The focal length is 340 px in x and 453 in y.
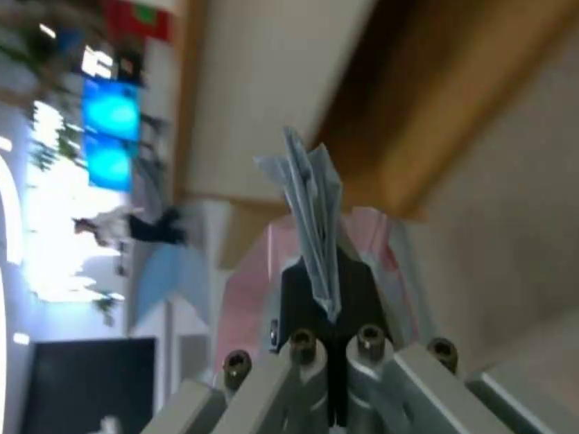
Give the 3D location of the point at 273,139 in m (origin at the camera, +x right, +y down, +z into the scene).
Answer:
(-0.019, -0.071, 0.414)

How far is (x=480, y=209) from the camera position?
52.1 cm

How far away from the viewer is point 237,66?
334 mm

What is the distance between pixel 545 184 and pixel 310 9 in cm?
35.8

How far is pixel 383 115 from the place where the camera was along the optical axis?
0.66 meters

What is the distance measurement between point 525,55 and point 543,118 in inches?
3.05

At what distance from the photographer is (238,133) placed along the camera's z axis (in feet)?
1.29

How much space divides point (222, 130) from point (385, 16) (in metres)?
0.45

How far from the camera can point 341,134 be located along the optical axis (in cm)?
62.4

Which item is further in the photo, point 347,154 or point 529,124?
point 347,154

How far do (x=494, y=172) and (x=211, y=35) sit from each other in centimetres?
43.4

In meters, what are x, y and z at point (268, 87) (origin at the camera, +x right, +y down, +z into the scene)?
(-0.022, -0.103, 0.361)

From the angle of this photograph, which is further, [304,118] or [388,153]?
[388,153]

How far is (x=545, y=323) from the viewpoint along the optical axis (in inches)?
16.76

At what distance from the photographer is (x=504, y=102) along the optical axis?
1.504 ft

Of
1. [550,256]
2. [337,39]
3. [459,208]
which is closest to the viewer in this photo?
[337,39]

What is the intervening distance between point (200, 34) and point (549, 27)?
392 mm

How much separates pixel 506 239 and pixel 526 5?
23.2 centimetres

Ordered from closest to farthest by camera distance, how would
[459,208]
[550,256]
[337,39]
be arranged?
[337,39]
[550,256]
[459,208]

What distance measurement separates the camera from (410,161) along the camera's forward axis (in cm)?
58.2

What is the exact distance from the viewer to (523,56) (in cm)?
40.7

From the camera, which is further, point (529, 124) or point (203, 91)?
point (529, 124)

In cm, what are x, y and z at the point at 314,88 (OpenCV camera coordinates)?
(2.7, -10.6, 37.4)
